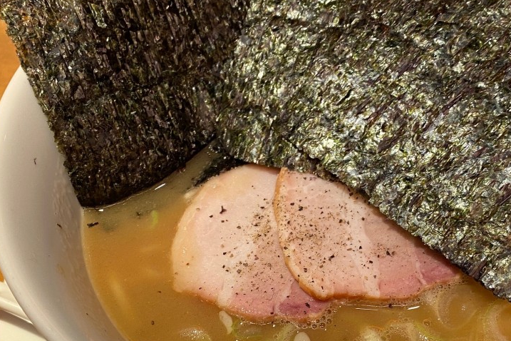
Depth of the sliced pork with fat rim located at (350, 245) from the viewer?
approximately 30.3 centimeters

